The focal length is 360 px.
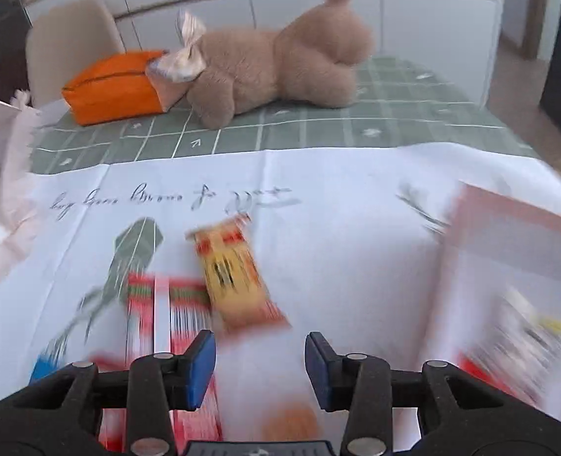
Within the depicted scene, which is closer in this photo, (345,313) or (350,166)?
(345,313)

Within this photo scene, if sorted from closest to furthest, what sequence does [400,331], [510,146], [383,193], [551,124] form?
[400,331], [383,193], [510,146], [551,124]

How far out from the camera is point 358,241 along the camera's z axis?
28.4 centimetres

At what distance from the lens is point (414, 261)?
26.6cm

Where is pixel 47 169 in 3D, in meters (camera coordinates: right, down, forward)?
(-0.306, -0.083, 0.413)

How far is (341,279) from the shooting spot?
10.38 inches

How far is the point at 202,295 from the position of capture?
252 millimetres

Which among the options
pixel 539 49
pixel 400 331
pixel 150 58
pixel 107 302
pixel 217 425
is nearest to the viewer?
pixel 217 425

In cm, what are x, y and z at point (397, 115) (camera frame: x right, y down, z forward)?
(13.4, -12.8, 39.2)

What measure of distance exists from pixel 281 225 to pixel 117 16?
115.0 centimetres

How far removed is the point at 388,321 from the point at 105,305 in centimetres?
21.6

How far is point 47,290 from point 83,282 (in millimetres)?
43

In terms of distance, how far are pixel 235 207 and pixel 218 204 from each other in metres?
0.017

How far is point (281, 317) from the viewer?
248 millimetres

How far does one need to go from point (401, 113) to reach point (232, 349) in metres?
0.319

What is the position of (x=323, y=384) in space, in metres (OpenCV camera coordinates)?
(0.013, 0.044, 0.096)

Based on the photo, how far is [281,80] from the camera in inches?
15.13

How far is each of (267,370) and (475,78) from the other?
51.81 inches

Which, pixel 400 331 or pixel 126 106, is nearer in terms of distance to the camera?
pixel 400 331

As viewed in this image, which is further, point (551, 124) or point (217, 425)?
point (551, 124)

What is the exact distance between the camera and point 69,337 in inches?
9.86

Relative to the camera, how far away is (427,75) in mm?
460

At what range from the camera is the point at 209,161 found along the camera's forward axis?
0.371 m
